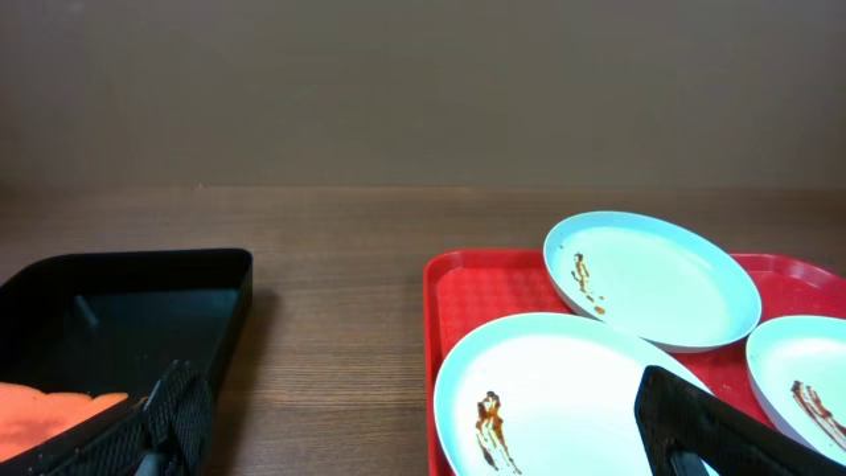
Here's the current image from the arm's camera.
Whether the tray located at <485, 284> is to the gripper's right.
Answer: yes
How far are the gripper fingertips from the smeared plate located at <797, 343>?
Answer: about 39.4 cm
